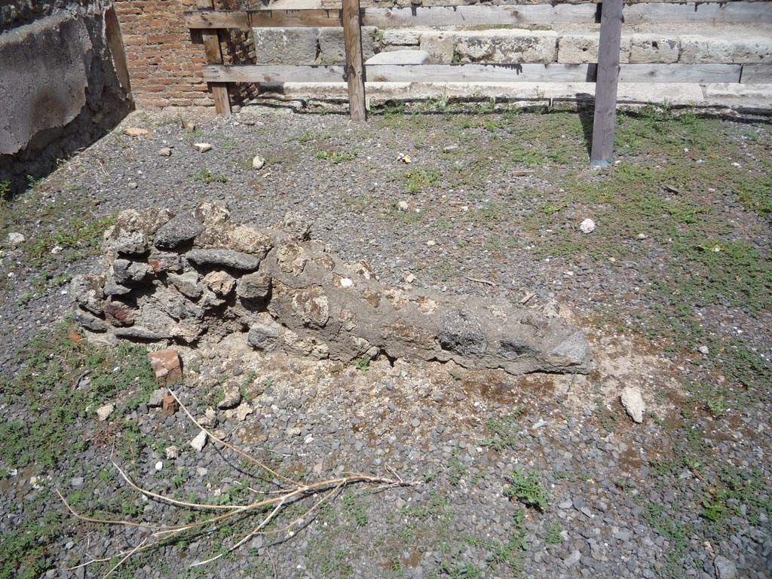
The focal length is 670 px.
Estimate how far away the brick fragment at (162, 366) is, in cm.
233.3
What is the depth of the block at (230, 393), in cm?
221.2
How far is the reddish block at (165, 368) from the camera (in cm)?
233.3
